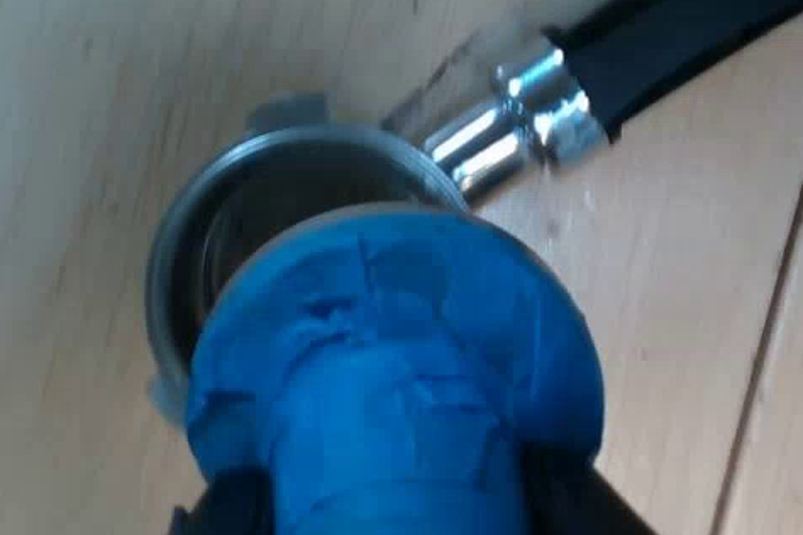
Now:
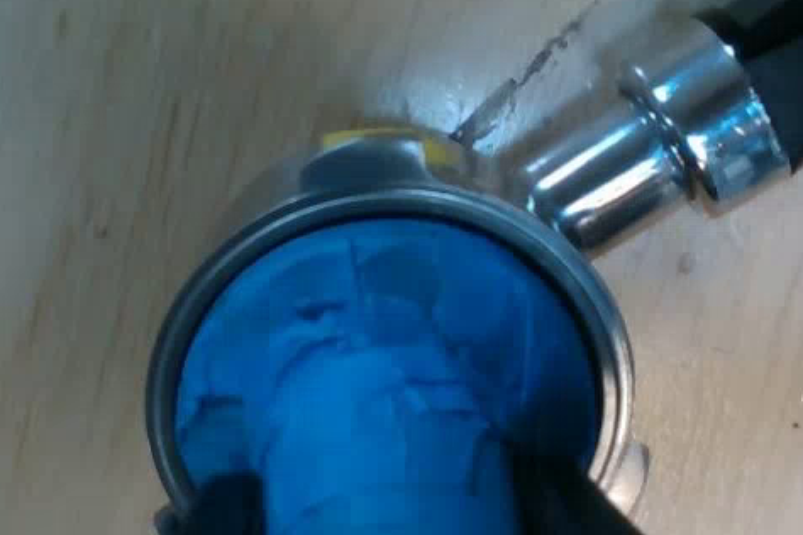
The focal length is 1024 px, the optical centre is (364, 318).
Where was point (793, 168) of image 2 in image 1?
[611, 141]
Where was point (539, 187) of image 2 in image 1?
[435, 157]
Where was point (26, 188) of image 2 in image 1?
[58, 171]
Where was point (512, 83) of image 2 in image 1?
[420, 90]
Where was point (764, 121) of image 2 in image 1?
[585, 104]
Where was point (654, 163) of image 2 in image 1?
[513, 137]
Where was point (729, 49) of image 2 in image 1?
[559, 52]
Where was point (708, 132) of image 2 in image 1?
[549, 114]
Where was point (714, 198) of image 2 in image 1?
[556, 163]
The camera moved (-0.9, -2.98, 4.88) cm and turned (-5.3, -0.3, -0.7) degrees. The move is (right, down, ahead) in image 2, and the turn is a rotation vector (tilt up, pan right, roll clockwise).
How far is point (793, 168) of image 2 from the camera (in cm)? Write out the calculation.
Same point in image 1: (611, 141)
Lens distortion: small
With the camera's turn undone = (611, 141) rotated by (5.3, 0.3, 0.7) degrees = (625, 44)
Disparity in x = 625 - 793 = -168 px
Pixels from centre = 625 - 364 = 261 px
Depth = (focal length × move right - pixels from centre × move ahead) / disparity = (1024 × (-0.9) - 261 × 4.88) / (-168) = (-921.6 - 1273.68) / (-168) = -2195.28 / (-168) = 13.1 cm
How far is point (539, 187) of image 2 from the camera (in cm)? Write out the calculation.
Same point in image 1: (435, 157)
Lens distortion: small
With the camera's turn undone = (435, 157) rotated by (5.3, 0.3, 0.7) degrees = (444, 59)
Disparity in y = 59 - 187 = -128 px
Pixels from centre = 59 - 318 = -259 px
Depth = (focal length × move down - pixels from centre × move ahead) / disparity = (1024 × (-2.98) - (-259) × 4.88) / (-128) = (-3051.52 - (-1263.92)) / (-128) = -1787.6 / (-128) = 14.0 cm
